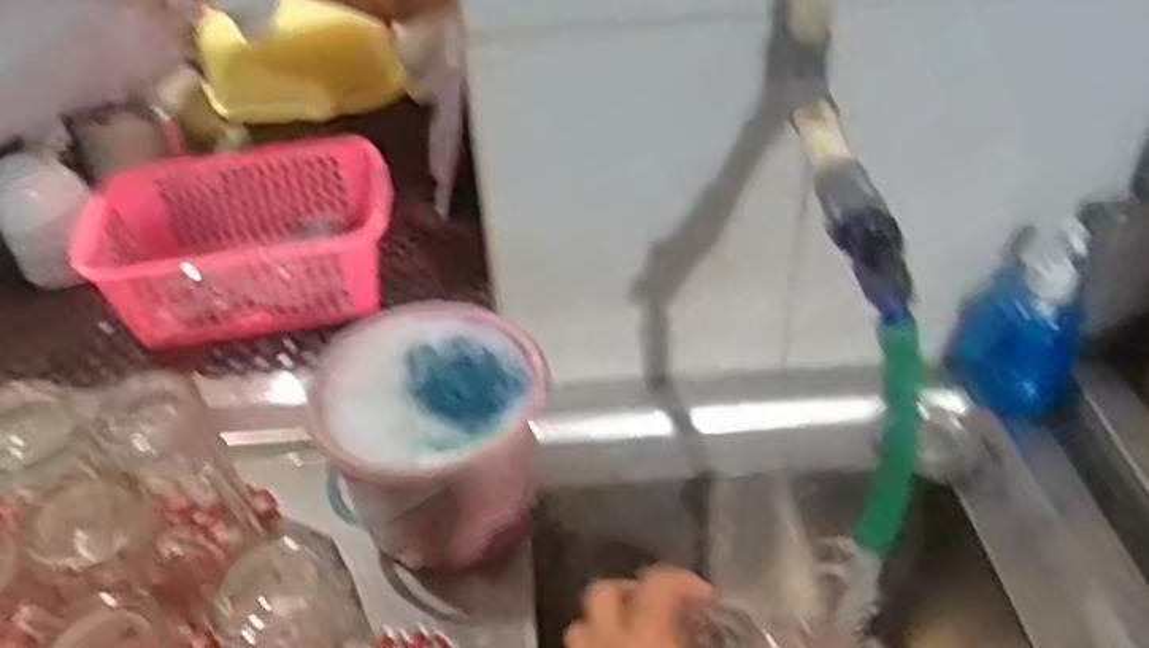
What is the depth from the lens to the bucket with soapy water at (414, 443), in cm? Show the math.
Edge pixels: (428, 300), (428, 569)
Real span across the line of sight ≈ 20.4 cm
Span in the image = 569 − 300 = 269 px
Focal length ≈ 930 px
Distance from the camera = focal length × real span / span in the image = 930 × 20.4 / 269 = 70.5 cm
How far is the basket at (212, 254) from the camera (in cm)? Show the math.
Edge pixels: (70, 265), (390, 218)
Real span across the line of sight ≈ 33.1 cm
Span in the image = √((390 − 70)² + (265 − 218)²) = 323 px
Distance from the camera = focal length × real span / span in the image = 930 × 33.1 / 323 = 95.3 cm
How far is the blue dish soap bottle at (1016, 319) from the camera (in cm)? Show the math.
Edge pixels: (1074, 217), (1000, 416)
Real span across the line of sight ≈ 17.8 cm
Span in the image = √((1074 − 1000)² + (416 − 217)²) = 212 px
Distance from the camera = focal length × real span / span in the image = 930 × 17.8 / 212 = 78.1 cm
